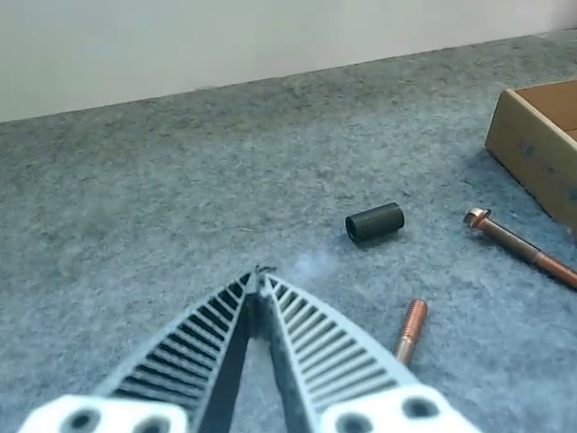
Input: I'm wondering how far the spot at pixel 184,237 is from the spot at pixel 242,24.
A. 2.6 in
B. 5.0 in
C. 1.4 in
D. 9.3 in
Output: D.
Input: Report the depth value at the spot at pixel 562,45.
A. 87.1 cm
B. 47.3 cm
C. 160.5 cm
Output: B.
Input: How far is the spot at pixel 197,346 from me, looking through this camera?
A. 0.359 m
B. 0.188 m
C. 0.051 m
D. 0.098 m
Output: D.
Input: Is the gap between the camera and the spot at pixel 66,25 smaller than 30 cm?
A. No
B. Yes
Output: A.
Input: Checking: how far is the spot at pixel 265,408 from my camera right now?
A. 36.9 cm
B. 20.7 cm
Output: B.
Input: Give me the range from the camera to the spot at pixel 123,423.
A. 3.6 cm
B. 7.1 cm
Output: B.
